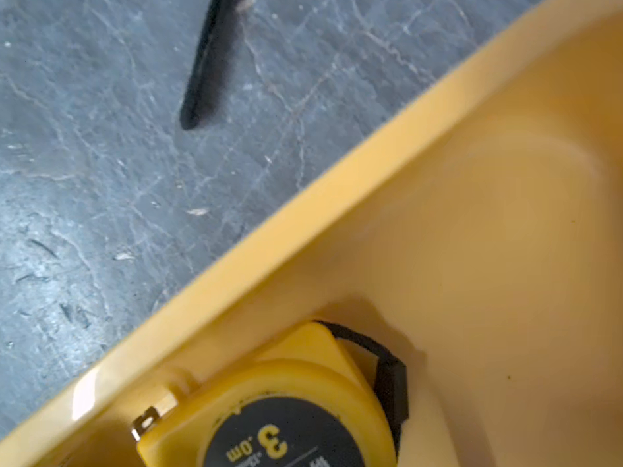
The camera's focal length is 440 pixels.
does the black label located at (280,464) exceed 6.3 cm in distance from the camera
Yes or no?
yes

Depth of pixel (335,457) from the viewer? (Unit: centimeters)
9.9 cm

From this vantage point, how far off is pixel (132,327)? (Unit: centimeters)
12.9 cm

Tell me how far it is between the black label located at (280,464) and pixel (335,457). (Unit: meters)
0.013 m

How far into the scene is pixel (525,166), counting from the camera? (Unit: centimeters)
12.7 cm

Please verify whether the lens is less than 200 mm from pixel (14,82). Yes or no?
yes

